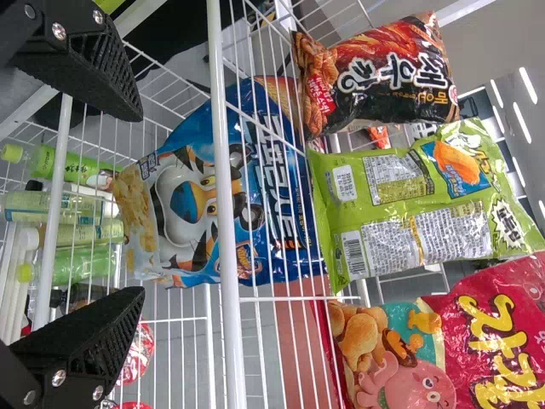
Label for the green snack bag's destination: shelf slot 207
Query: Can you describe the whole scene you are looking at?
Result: Your black gripper fingers are at the left edge, in front of a white wire rack. Several colorful snack bags with Korean writing are on the rack, including blue, green, black and red ones. Some green-tinted bottles are visible on the left.
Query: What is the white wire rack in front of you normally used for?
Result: It is normally used for holding and displaying goods such as snacks.
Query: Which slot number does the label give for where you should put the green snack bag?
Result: The label gives shelf slot 207.
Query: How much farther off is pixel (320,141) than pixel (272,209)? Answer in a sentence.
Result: Depth-wise, pixel (320,141) exceeds pixel (272,209) by 67 millimeters.
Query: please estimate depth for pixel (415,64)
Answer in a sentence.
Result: The camera sees pixel (415,64) at a depth of 384 millimeters.
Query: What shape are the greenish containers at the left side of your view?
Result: They are roughly cylindrical bottles with narrower capped ends.
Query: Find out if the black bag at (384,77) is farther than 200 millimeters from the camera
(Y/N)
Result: Y
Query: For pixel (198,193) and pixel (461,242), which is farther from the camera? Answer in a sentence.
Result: Between pixel (461,242) and pixel (198,193), the one that lies farther from the camera is pixel (198,193).
